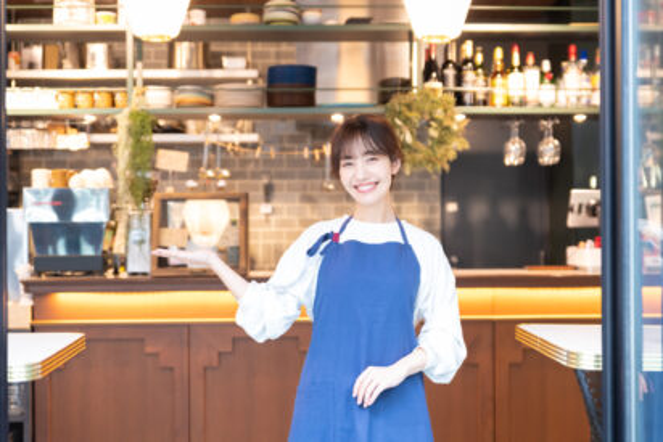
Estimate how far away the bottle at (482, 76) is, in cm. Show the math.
Edges: (481, 46), (481, 106)
Actual size ≈ 28.1 cm
Size in pixels = 106 − 46 = 60 px
Focal length ≈ 1030 px
Depth = focal length × actual size / size in pixels = 1030 × 28.1 / 60 = 482.4 cm
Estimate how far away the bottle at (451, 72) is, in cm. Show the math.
Edges: (453, 41), (457, 103)
Actual size ≈ 29.6 cm
Size in pixels = √((457 − 453)² + (103 − 41)²) = 62 px
Depth = focal length × actual size / size in pixels = 1030 × 29.6 / 62 = 491.7 cm
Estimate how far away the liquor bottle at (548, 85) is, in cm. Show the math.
Edges: (547, 58), (547, 106)
Actual size ≈ 22.8 cm
Size in pixels = 106 − 58 = 48 px
Depth = focal length × actual size / size in pixels = 1030 × 22.8 / 48 = 489.2 cm
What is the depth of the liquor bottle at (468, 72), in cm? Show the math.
Edges: (467, 39), (467, 106)
Actual size ≈ 31.7 cm
Size in pixels = 106 − 39 = 67 px
Depth = focal length × actual size / size in pixels = 1030 × 31.7 / 67 = 487.3 cm
